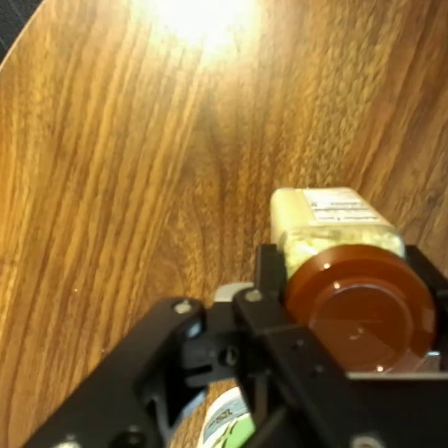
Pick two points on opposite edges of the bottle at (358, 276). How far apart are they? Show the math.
True span ~ 3.6 cm
Edges: (284, 292), (408, 267)
Apparent span = sqrt((408 - 284)**2 + (292 - 267)**2) = 126 px
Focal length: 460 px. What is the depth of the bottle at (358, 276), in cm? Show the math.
Depth = focal length * true span / apparent span = 460 * 3.6 / 126 = 13.1 cm
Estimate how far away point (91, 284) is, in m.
0.24
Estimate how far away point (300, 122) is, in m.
0.22
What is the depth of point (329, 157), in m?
0.22
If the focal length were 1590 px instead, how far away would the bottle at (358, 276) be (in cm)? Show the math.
Depth = focal length * true span / apparent span = 1590 * 3.6 / 126 = 45.4 cm
